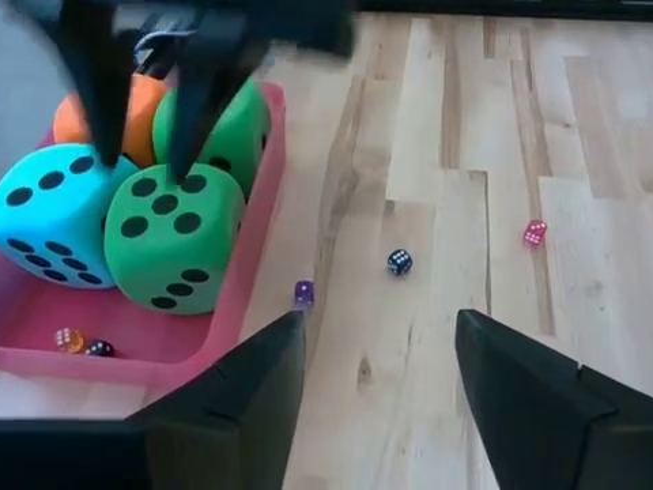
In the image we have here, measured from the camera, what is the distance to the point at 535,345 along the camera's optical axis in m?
0.083

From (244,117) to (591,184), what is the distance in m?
0.296

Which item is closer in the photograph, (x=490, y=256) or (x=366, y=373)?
(x=366, y=373)

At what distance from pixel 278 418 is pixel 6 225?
0.292 metres

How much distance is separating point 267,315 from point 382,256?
9.9cm

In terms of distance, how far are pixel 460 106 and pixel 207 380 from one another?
0.438 metres

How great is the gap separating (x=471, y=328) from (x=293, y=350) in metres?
0.039

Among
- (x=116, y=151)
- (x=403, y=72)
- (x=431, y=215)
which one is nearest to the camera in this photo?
(x=116, y=151)

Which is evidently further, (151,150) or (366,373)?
(151,150)

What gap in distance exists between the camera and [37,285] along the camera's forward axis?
351mm

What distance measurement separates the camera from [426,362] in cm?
29.1

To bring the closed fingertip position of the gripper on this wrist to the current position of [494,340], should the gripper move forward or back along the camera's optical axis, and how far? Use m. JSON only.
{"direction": "back", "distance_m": 0.023}

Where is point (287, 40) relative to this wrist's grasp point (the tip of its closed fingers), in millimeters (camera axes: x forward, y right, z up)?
(70, -30, 103)

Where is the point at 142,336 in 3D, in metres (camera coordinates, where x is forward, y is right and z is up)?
(0.320, -0.132, -0.066)

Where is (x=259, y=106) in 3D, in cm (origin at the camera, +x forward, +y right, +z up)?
(35.2, -5.3, 10.9)

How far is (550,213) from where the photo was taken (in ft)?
1.171

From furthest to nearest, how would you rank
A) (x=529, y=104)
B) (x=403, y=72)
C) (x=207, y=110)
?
(x=403, y=72) > (x=529, y=104) > (x=207, y=110)

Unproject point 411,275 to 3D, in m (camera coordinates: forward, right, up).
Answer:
(0.332, 0.065, -0.023)

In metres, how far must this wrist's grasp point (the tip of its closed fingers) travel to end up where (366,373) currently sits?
0.193

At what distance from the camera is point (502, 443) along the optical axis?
8.1 centimetres

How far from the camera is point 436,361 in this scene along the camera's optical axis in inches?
11.47

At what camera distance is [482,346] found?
8.9 cm

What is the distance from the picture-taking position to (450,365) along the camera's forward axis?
289mm

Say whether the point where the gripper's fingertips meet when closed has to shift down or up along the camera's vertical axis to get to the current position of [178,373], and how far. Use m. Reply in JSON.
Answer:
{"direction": "down", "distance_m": 0.053}

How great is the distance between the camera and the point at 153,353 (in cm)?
31.3

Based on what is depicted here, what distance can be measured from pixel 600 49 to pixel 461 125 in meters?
0.215

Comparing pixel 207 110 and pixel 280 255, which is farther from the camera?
pixel 280 255
